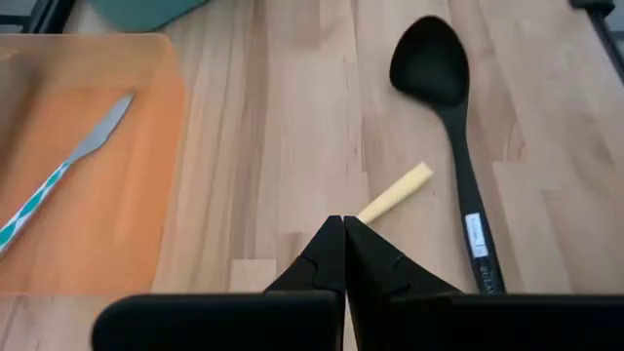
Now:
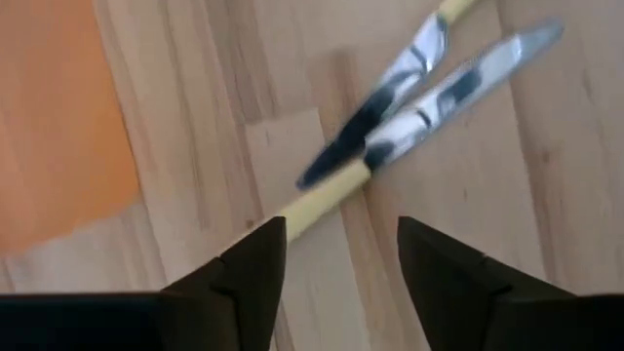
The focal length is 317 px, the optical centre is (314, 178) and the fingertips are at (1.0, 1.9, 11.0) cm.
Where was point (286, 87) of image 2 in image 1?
[261, 245]
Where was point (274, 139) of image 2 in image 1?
[247, 271]
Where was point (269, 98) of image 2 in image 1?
[251, 248]
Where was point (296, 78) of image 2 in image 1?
[269, 241]
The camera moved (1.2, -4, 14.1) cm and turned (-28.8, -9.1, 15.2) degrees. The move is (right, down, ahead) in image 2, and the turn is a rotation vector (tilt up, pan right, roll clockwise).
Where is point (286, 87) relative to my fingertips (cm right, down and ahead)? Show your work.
Same point in image 1: (261, 245)
Lens distortion: small, but the parallax is too slight for a reliable depth
Depth ≈ 16.7 cm
Right of the camera = (x - centre x) · depth / focal length = (286 - 314) · 16.7 / 317 = -1.5 cm
Down from the camera = (y - centre y) · depth / focal length = (87 - 178) · 16.7 / 317 = -4.8 cm
Offset = (right, down, depth) - fingertips = (-1.5, -4.8, 16.7) - (1.0, 1.9, 11.0) = (-2.5, -6.7, 5.7) cm
If I closed now, would that point be between the fingertips? no
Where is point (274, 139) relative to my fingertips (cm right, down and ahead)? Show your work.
Same point in image 1: (247, 271)
Lens distortion: small
Without the rotation = (247, 271) rotated by (28.8, 9.1, -15.2) degrees = (304, 117)
Parallax in x = 304 - 274 = 30 px
Pixels from centre = 304 - 314 = -10 px
Depth = (focal length · move right - pixels from centre · move ahead) / parallax = (317 · 1.2 - (-10) · 14.1) / 30 = (380.4 - (-141)) / 30 = 521.4 / 30 = 17.4 cm
Right of the camera = (x - centre x) · depth / focal length = (274 - 314) · 17.4 / 317 = -2.2 cm
Down from the camera = (y - centre y) · depth / focal length = (139 - 178) · 17.4 / 317 = -2.1 cm
Offset = (right, down, depth) - fingertips = (-2.2, -2.1, 17.4) - (1.0, 1.9, 11.0) = (-3.2, -4.0, 6.4) cm
If I closed now, would that point be between the fingertips? no
